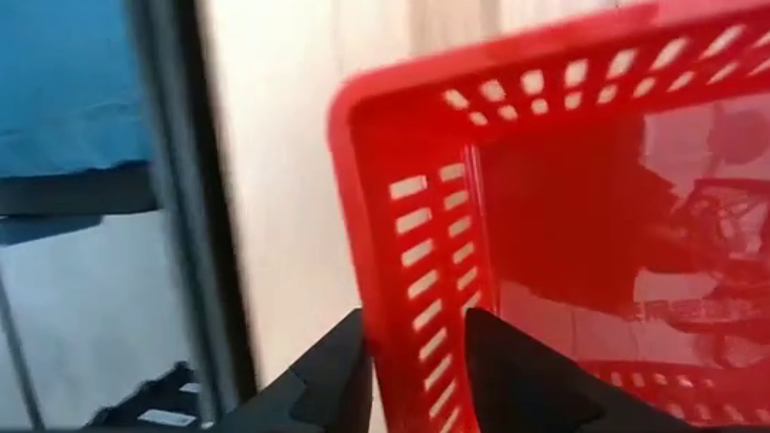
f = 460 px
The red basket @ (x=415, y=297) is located 13 millimeters from the end effector's fingertips.
